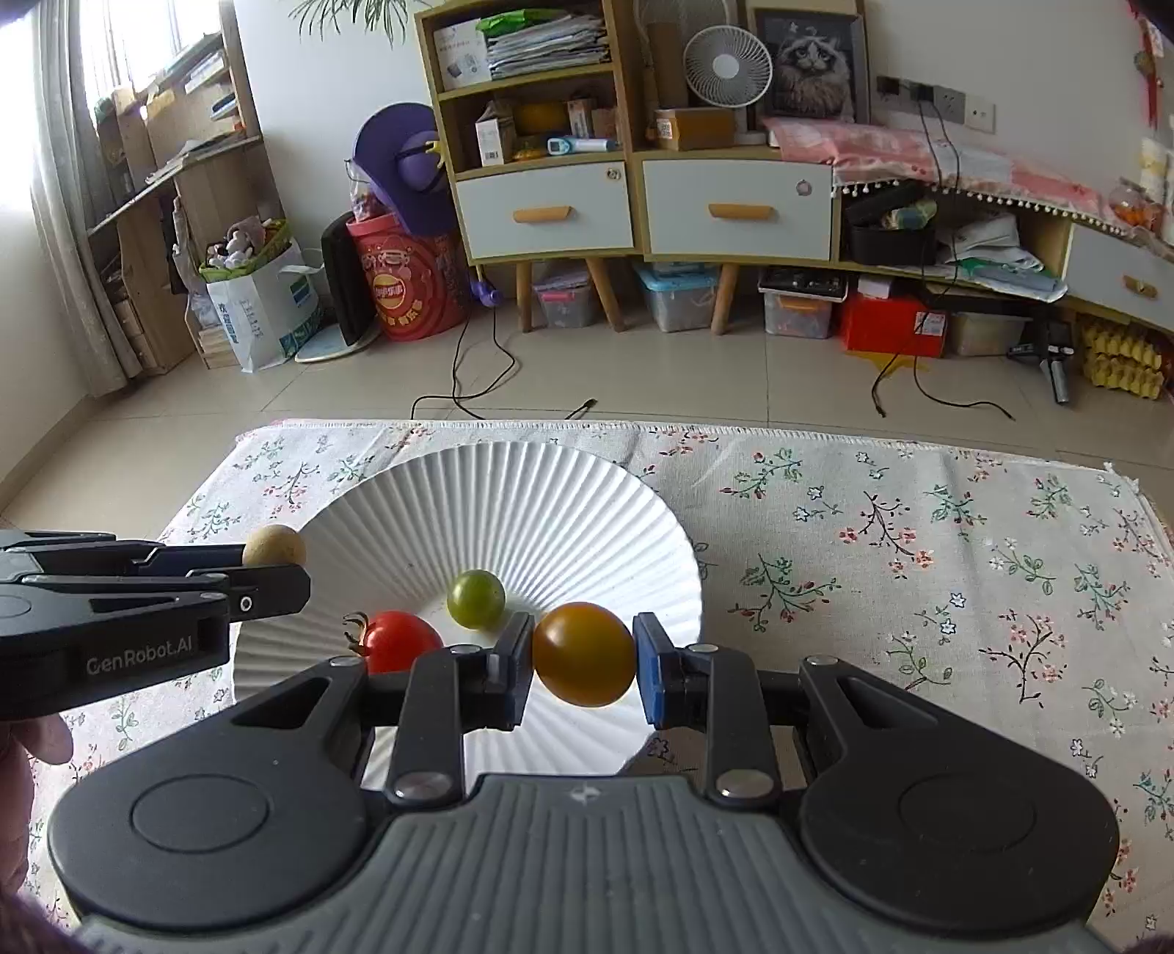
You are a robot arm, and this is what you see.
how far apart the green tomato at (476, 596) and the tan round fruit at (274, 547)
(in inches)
3.6
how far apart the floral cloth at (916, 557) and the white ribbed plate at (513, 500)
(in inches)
8.5
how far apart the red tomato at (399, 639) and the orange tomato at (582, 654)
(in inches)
4.3
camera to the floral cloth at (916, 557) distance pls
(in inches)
9.8
